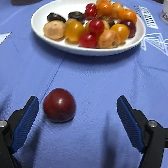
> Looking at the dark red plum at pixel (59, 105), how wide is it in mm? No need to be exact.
39
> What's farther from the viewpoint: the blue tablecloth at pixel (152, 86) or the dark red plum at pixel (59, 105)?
blue tablecloth
